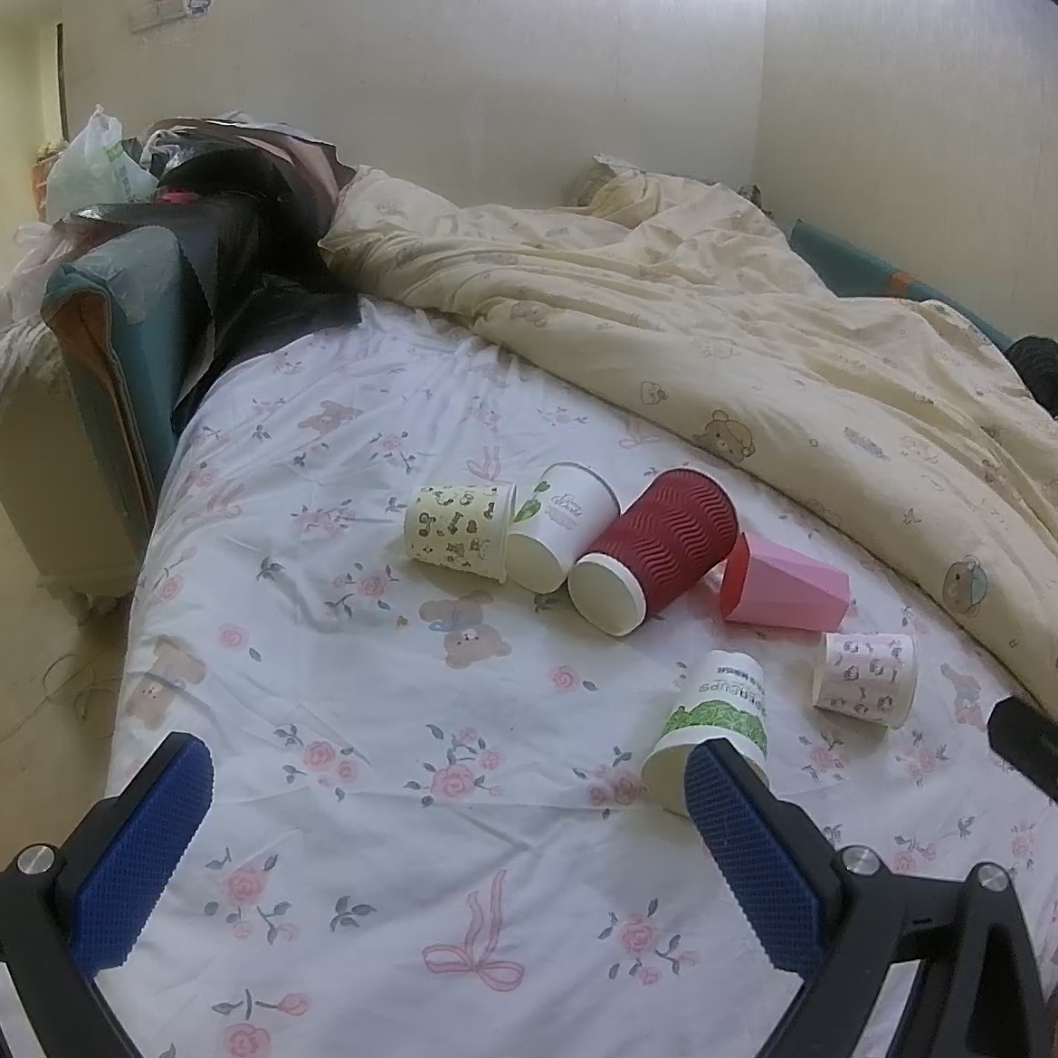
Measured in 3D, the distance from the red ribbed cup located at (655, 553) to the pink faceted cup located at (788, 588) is 0.114 m.
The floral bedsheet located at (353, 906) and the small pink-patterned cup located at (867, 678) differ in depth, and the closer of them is the floral bedsheet.
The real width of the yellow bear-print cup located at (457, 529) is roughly 0.071 m.
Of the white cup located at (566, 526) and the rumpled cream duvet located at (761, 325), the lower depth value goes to the white cup.
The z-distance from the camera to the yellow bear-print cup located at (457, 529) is 0.370 m.
